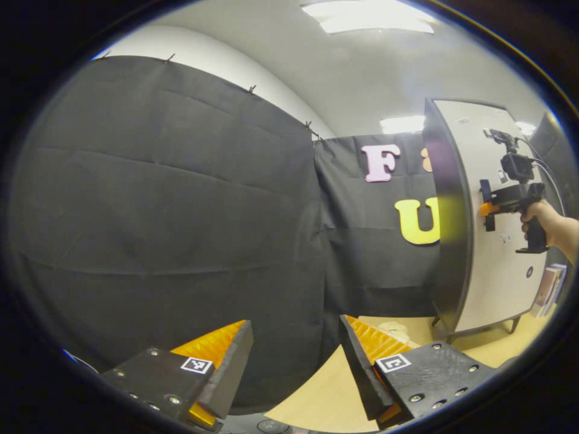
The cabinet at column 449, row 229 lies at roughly 20.1 inches from the camera.
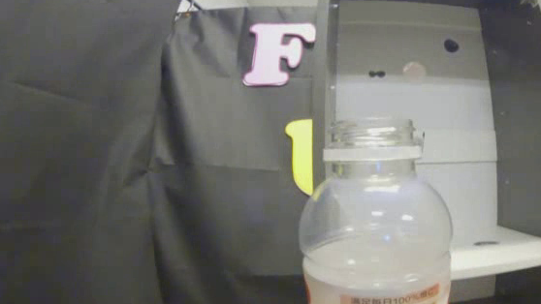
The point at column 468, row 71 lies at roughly 16.8 inches from the camera.
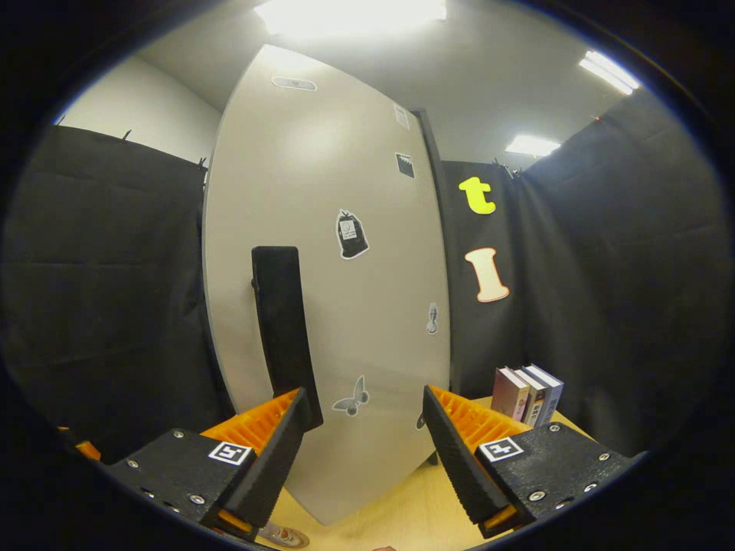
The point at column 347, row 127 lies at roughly 9.5 inches from the camera.
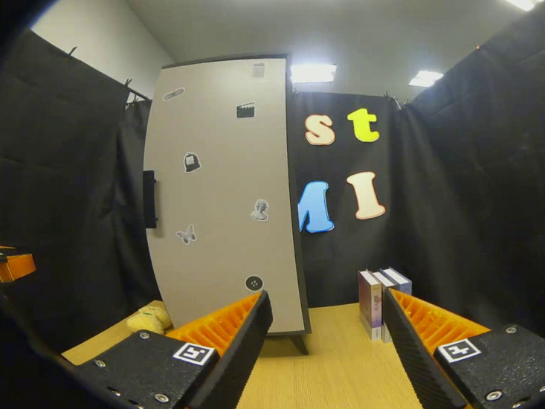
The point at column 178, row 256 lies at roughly 21.1 inches from the camera.
